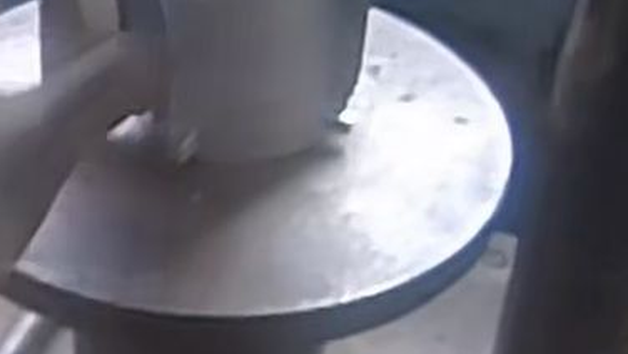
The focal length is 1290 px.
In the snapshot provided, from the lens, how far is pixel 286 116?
549 mm

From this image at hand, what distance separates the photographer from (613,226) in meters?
0.576

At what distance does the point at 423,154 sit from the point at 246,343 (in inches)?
6.35

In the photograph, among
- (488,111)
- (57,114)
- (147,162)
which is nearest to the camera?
(57,114)

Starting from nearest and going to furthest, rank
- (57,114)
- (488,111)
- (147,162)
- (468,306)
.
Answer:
(57,114)
(147,162)
(488,111)
(468,306)

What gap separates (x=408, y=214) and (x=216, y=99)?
9.2 centimetres

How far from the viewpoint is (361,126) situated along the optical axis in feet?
1.884

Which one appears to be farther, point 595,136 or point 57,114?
point 595,136

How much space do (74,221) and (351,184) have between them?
4.73 inches

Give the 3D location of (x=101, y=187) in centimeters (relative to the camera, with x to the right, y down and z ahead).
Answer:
(-8.5, 0.4, 50.9)

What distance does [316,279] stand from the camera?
1.607 ft

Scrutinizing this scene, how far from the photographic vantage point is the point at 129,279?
1.560 feet

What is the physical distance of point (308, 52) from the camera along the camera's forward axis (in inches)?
21.21

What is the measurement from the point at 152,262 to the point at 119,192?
0.132 ft

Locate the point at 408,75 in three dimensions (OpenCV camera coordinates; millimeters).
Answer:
(44, -48, 610)

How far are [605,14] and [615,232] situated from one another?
0.100m

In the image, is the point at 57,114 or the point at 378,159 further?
the point at 378,159

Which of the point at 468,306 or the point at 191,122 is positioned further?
the point at 468,306

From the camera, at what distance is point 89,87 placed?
1.369ft

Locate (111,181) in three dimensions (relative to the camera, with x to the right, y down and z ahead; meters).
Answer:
(-0.082, 0.002, 0.514)

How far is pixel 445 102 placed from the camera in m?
0.592

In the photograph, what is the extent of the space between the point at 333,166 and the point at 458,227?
63mm

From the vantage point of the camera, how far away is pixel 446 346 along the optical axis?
74.8cm
